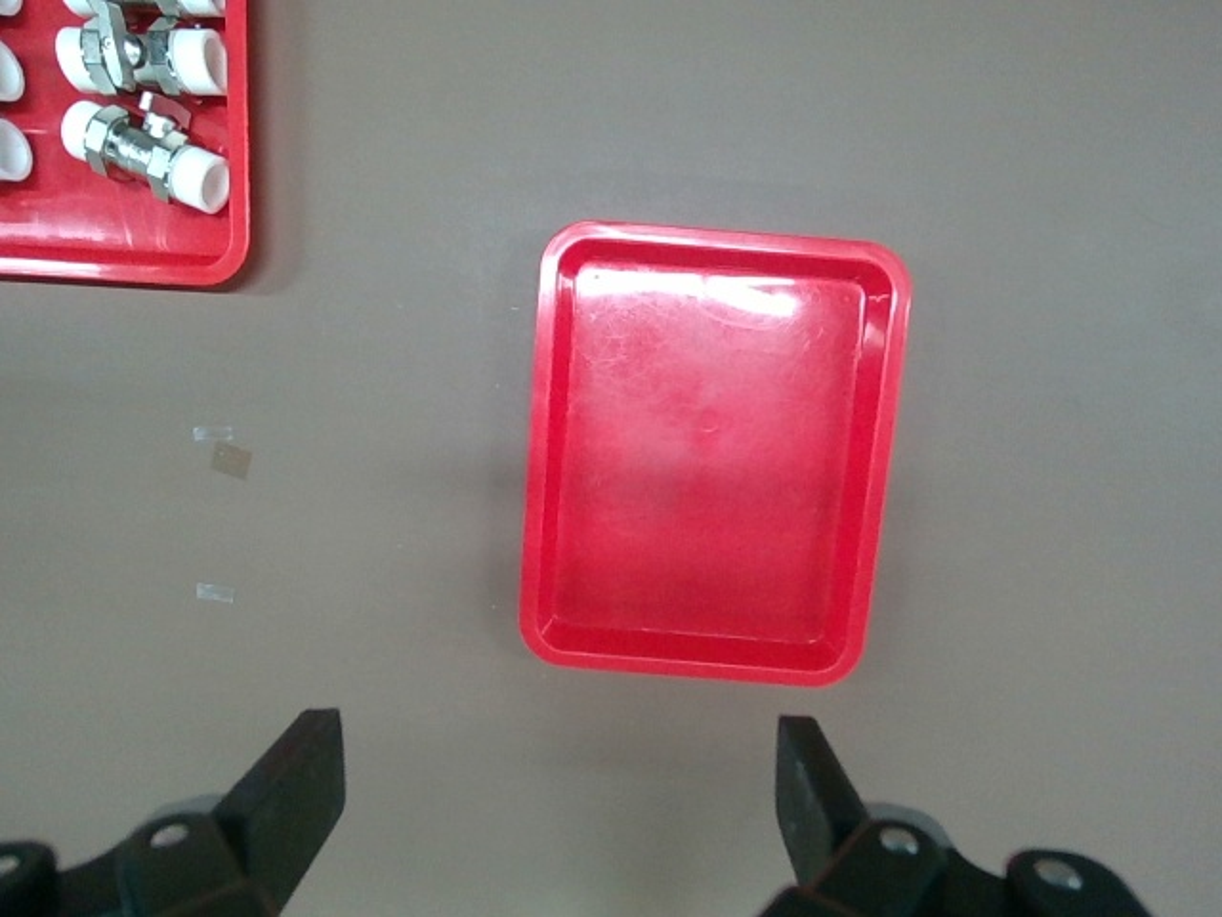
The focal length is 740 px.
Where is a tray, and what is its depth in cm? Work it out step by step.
Location: (715, 405)
Opposite edges: (695, 674), (729, 234)
Size in the image = √((729 - 695)² + (674 - 234)²) = 441 px
Real size ≈ 32.6 cm
Depth = focal length × real size / size in the image = 740 × 32.6 / 441 = 54.7 cm
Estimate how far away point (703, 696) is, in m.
0.601
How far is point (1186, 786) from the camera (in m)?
0.601
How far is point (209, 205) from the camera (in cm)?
52.5
